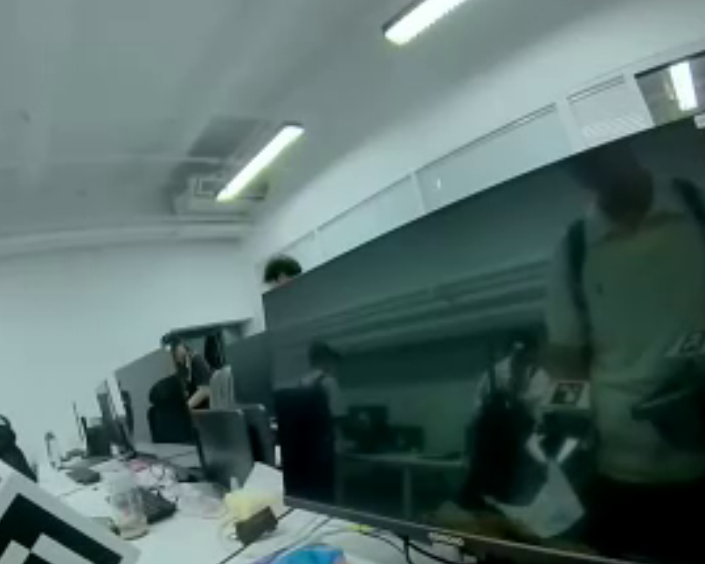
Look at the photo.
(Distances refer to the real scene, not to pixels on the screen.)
The vector from the point at <462, 452> to the point at <394, 536> has a length of 33 centimetres.
The vector from the point at <237, 494> to the point at <255, 237> has a length of 410 centimetres.
The vector from the point at <79, 373> to the point at <433, 457> has a length of 394 centimetres.
Checking the point at <394, 536> against the point at <237, 494>, the farther from the camera turns out to be the point at <237, 494>.
Relative to the camera, the point at <166, 124> is deeper than the point at <433, 457> by 299 centimetres.
Looking through the camera, the point at <255, 237> is about 467 centimetres away.
Of the point at <462, 452> and the point at <79, 373>, nearest the camera position is the point at <462, 452>.
